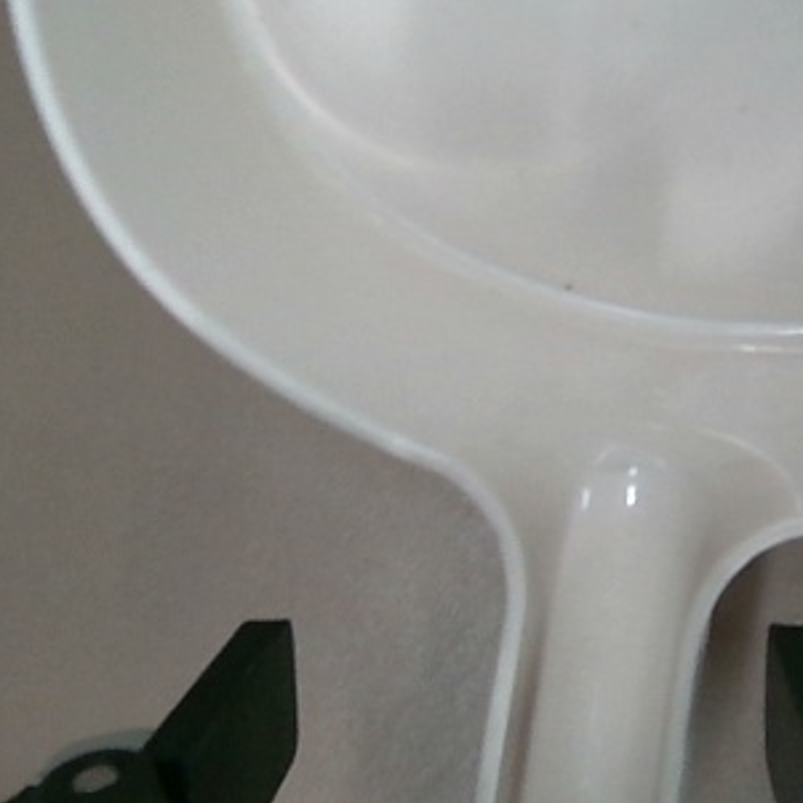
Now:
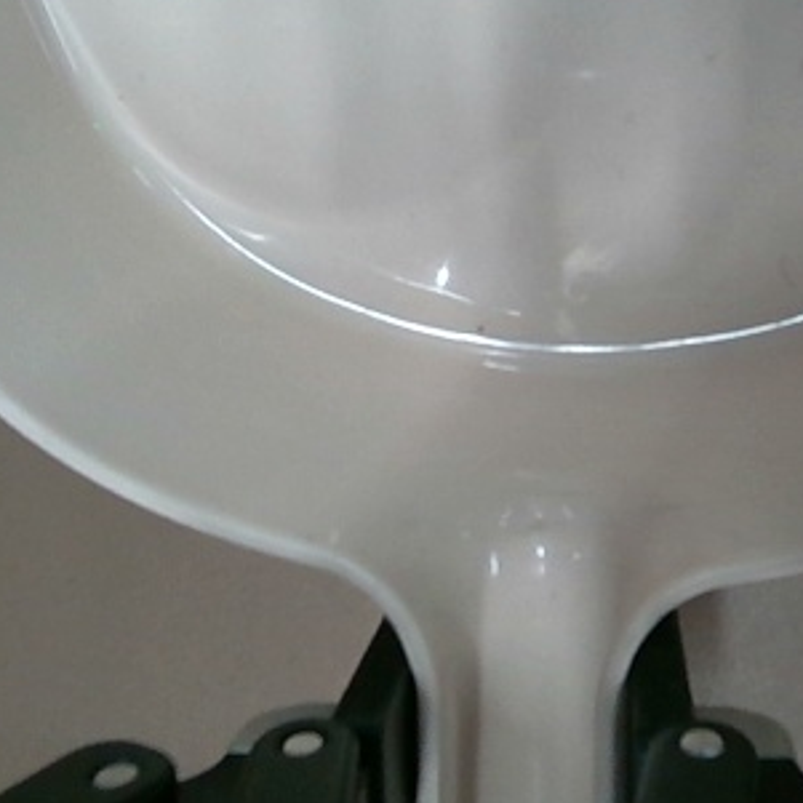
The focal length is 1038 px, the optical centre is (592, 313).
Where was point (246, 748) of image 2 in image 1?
on the gripper
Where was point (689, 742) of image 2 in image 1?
on the gripper
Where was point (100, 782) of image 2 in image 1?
on the gripper
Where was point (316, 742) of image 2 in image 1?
on the gripper
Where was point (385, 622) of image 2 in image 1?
on the gripper
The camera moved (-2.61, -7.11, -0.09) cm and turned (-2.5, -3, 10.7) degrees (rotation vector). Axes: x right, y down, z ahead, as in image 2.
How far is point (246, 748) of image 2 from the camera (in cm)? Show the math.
In image 1: it moves with the camera, so can't triangulate
Depth by eye ≈ 12.1 cm
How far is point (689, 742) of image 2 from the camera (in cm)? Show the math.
In image 1: it moves with the camera, so can't triangulate
Depth by eye ≈ 11.8 cm
